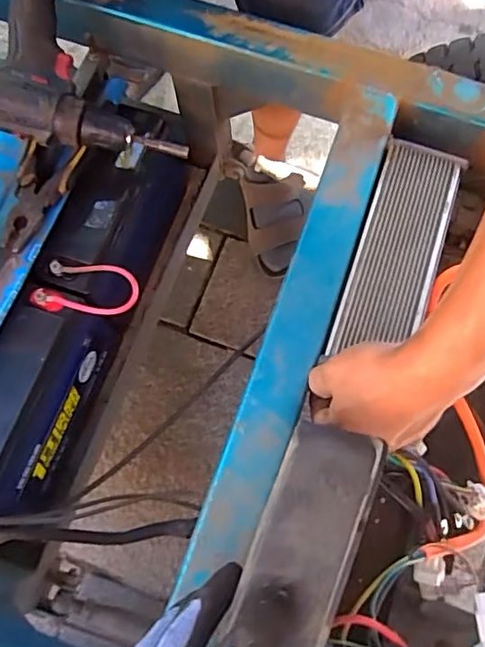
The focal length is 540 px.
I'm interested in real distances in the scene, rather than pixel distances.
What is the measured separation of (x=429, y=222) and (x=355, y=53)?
7.77 inches

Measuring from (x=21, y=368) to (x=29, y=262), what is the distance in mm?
105

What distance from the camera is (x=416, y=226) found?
48.2 centimetres

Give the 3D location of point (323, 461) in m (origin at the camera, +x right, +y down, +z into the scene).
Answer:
(0.048, 0.081, 0.327)

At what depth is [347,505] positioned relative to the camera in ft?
1.056

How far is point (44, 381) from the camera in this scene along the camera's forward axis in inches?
21.87

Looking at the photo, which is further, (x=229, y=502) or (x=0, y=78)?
(x=0, y=78)

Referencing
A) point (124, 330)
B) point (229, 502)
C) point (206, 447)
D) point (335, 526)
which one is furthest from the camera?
point (206, 447)

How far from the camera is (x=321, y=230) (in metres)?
0.480

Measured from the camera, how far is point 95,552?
2.981 ft

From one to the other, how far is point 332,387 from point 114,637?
0.421 m

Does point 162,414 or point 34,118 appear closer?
point 34,118

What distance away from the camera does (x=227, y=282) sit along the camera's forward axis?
101.1 centimetres

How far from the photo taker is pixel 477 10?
1158mm

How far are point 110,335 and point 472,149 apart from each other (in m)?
0.460

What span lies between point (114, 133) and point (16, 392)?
0.269m

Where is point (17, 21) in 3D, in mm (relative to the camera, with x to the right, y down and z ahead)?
(-215, -289, 509)

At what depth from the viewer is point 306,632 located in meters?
0.305

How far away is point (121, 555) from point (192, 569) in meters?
0.570

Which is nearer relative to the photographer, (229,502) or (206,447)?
(229,502)

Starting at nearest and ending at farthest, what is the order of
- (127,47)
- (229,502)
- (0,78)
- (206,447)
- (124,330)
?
(229,502), (0,78), (127,47), (124,330), (206,447)

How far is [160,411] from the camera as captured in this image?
96.6 cm

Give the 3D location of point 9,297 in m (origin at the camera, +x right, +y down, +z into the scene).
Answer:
(-0.228, -0.027, 0.541)
